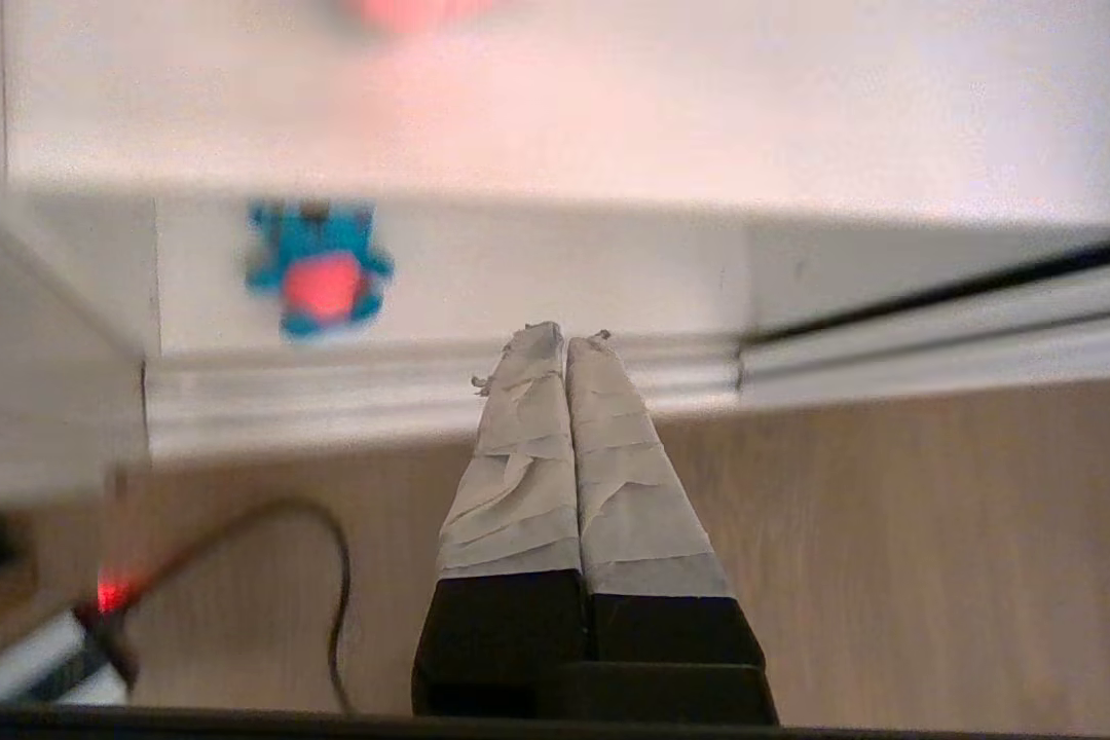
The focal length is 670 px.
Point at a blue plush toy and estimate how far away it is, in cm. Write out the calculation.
Location: (325, 270)
Edge pixels: (253, 270), (392, 270)
Apparent span = 392 - 253 = 139 px
Physical span: about 14.4 cm
Distance = focal length * physical span / apparent span = 670 * 14.4 / 139 = 69.4 cm
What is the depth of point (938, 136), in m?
0.453
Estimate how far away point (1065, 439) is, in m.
1.297
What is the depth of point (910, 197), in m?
0.434
